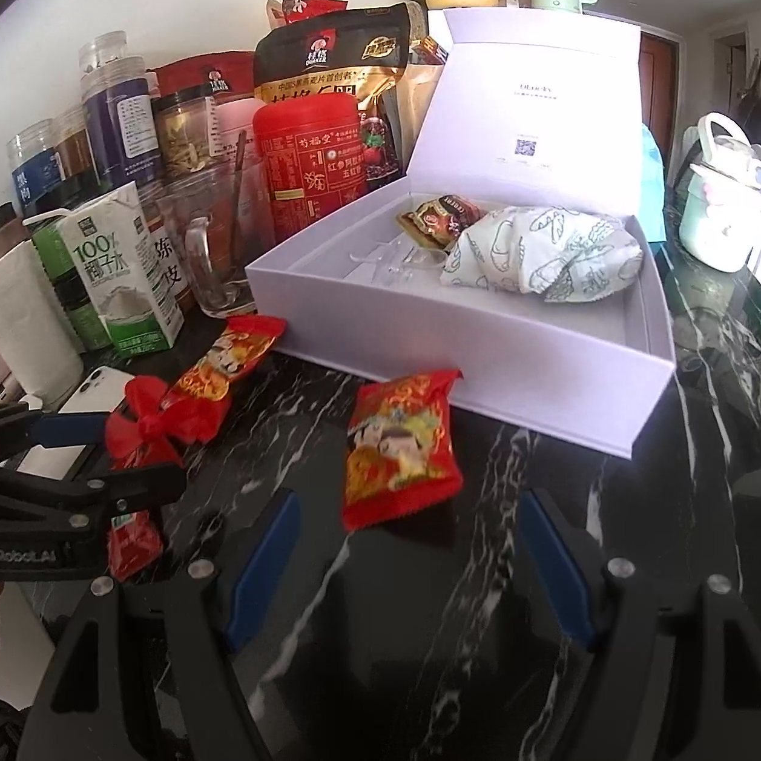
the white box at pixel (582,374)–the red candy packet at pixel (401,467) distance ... 8.3 cm
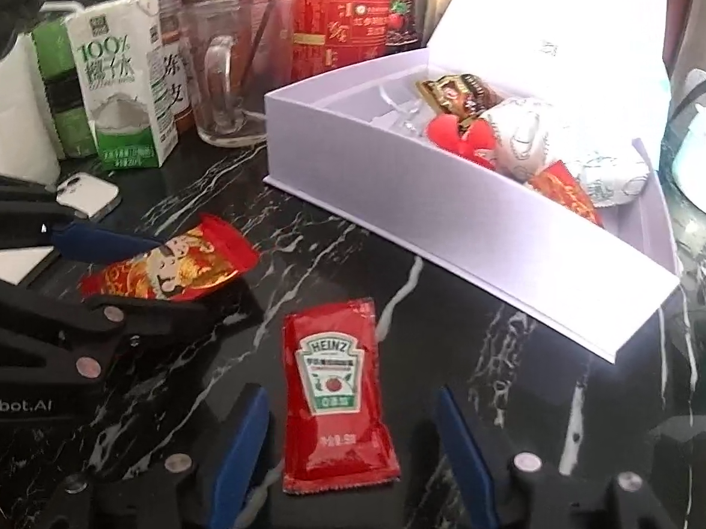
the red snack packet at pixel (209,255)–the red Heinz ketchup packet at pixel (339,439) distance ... 9.4 cm
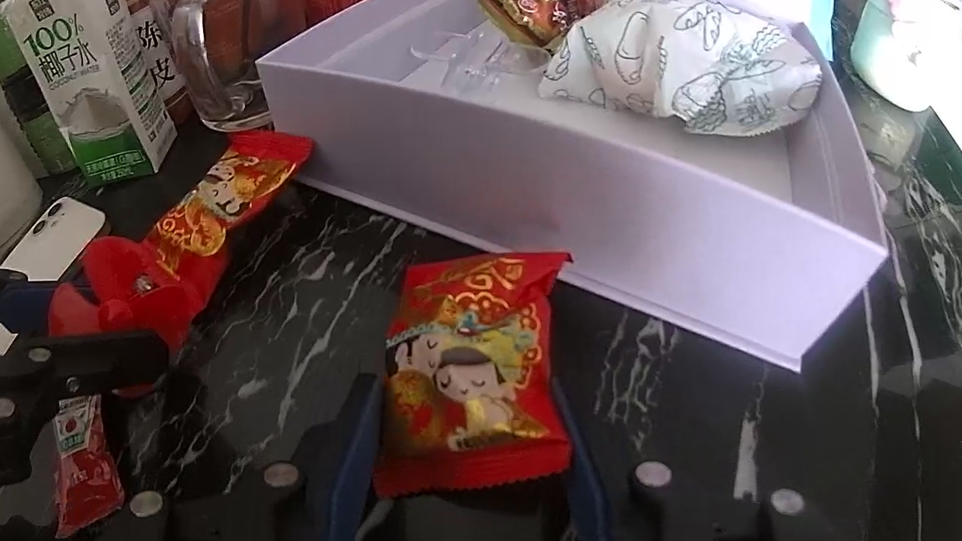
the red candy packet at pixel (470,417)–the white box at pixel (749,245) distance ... 8.6 cm
